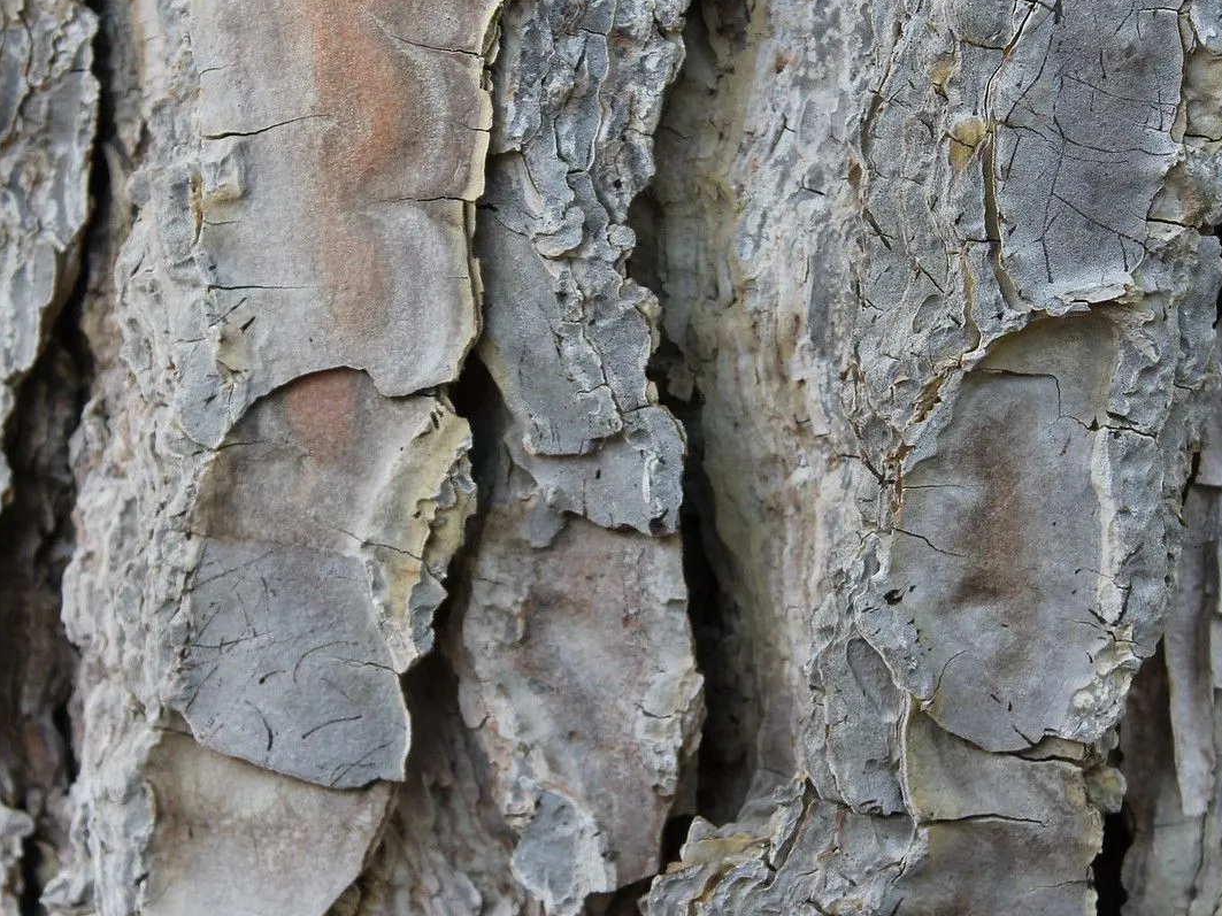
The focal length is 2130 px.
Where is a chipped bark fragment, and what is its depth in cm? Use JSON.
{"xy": [579, 697], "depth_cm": 33.3}
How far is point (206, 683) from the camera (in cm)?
32.8
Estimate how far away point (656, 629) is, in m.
0.330
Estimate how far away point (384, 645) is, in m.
0.325
